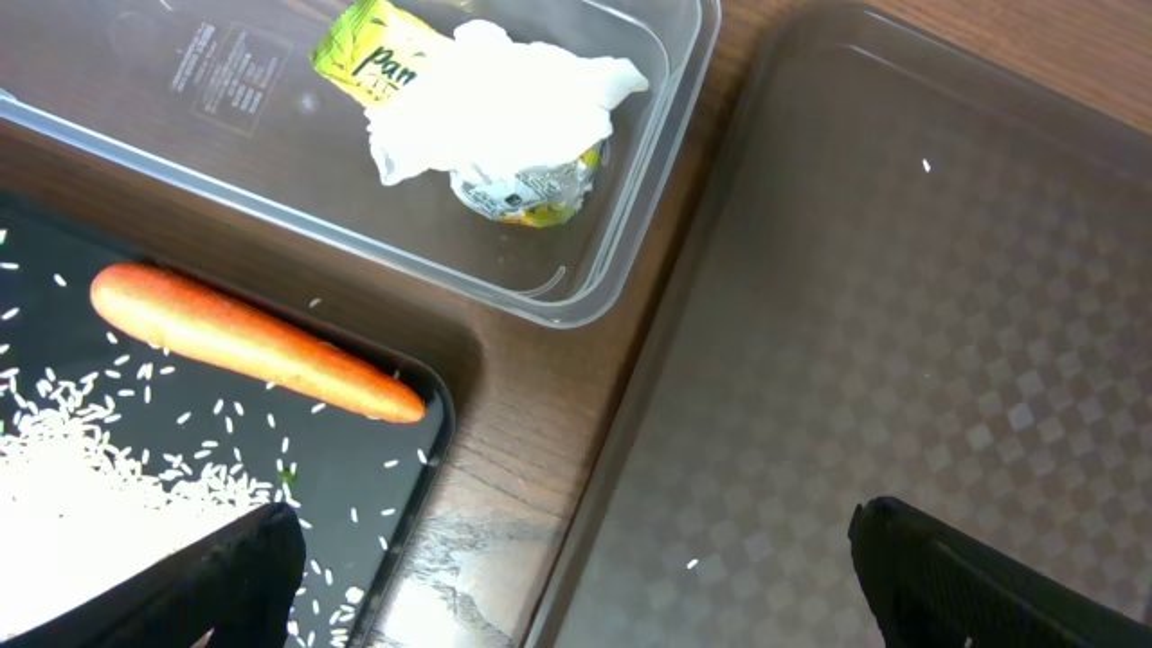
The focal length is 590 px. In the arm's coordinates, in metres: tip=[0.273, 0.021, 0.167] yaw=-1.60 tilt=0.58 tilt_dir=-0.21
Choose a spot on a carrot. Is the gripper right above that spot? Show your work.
Carrot: at (166, 308)
Where the gripper would land: (533, 442)
Gap right in the picture: about -0.147 m
Gap up in the picture: about 0.055 m
Picture right, in the arm's axes = (cos(yaw), sin(yaw)) = (cos(-1.60), sin(-1.60)) = (-0.029, -1.000)
Picture up, in the arm's axes = (-sin(yaw), cos(yaw)) = (1.000, -0.029)
Move = gap right * picture right + gap up * picture up = -0.147 * (-0.029, -1.000) + 0.055 * (1.000, -0.029) = (0.059, 0.145) m
New position = tip + move = (0.273, 0.021) + (0.059, 0.145) = (0.332, 0.166) m
Length of the move = sqrt(0.059^2 + 0.145^2) = 0.157 m
Lined up (within 0.02 m)? 0.157 >= 0.02, so no
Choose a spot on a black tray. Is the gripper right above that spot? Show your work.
Black tray: at (342, 447)
Where the gripper would land: (533, 442)
Gap right in the picture: about -0.084 m
Gap up in the picture: about -0.001 m
Picture right, in the arm's axes = (cos(yaw), sin(yaw)) = (cos(-1.60), sin(-1.60)) = (-0.029, -1.000)
Picture up, in the arm's axes = (-sin(yaw), cos(yaw)) = (1.000, -0.029)
Move = gap right * picture right + gap up * picture up = -0.084 * (-0.029, -1.000) + (-0.001) * (1.000, -0.029) = (0.001, 0.084) m
New position = tip + move = (0.273, 0.021) + (0.001, 0.084) = (0.274, 0.105) m
Length of the move = sqrt(0.001^2 + 0.084^2) = 0.084 m
Lined up (within 0.02 m)? 0.084 >= 0.02, so no
